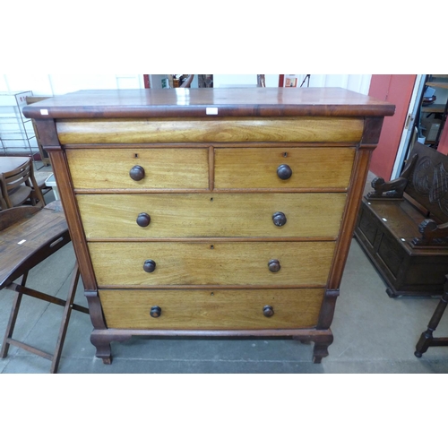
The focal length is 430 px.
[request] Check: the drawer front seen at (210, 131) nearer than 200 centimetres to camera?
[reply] Yes
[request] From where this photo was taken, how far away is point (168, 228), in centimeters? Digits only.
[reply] 160
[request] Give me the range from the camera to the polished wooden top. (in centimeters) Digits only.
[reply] 137
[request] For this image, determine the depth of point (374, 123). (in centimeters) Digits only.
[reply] 140
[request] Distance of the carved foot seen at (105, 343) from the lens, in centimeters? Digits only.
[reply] 189
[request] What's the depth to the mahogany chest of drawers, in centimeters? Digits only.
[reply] 155
